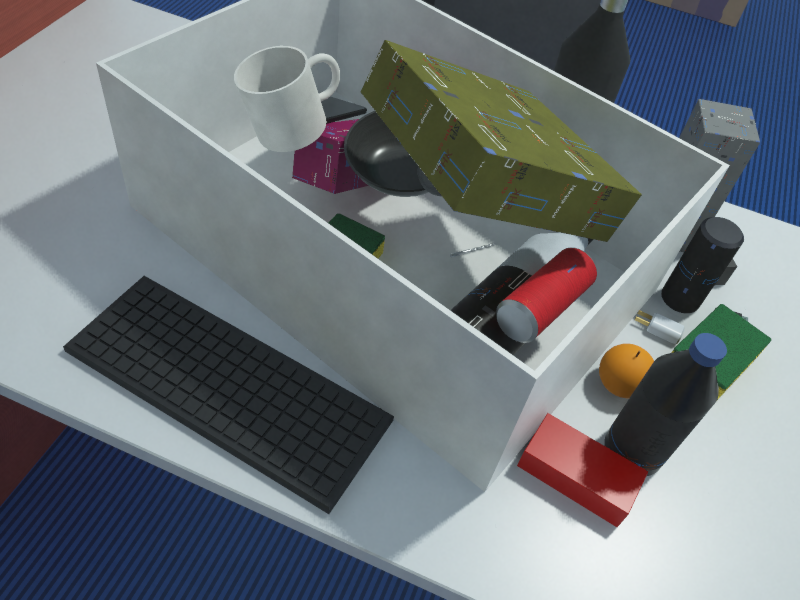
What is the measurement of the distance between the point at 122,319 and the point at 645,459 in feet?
1.990

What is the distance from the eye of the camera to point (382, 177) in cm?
91.1

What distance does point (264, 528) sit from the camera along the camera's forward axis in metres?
1.644

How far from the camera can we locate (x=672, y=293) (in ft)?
3.145

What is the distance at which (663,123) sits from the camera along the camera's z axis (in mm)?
2799

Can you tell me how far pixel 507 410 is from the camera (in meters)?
0.666

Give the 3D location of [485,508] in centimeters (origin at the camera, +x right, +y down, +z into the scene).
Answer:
(9.0, 21.9, 76.9)

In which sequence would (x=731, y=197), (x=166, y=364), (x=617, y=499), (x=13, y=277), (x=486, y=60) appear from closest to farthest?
(x=617, y=499) < (x=166, y=364) < (x=13, y=277) < (x=486, y=60) < (x=731, y=197)

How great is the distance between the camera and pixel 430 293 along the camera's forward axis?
94.4 centimetres

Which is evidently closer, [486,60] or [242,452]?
[242,452]

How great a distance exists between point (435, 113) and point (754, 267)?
59.4 cm

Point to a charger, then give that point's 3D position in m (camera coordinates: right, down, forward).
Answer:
(662,327), at (0.333, 0.035, 0.929)

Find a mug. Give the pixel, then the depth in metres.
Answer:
(289, 105), 0.846 metres

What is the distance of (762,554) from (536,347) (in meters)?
0.328

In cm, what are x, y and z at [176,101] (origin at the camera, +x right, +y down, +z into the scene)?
(-28.6, -25.4, 93.8)

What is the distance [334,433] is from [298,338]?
140 millimetres

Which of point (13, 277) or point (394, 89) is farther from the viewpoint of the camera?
point (13, 277)

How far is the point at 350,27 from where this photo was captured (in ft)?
3.581

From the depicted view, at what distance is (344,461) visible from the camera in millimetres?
767
